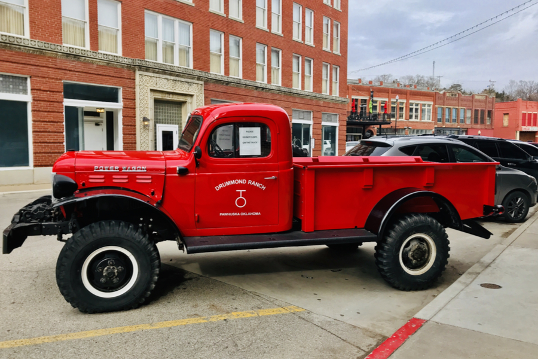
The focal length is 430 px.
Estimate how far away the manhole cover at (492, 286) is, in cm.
536.7
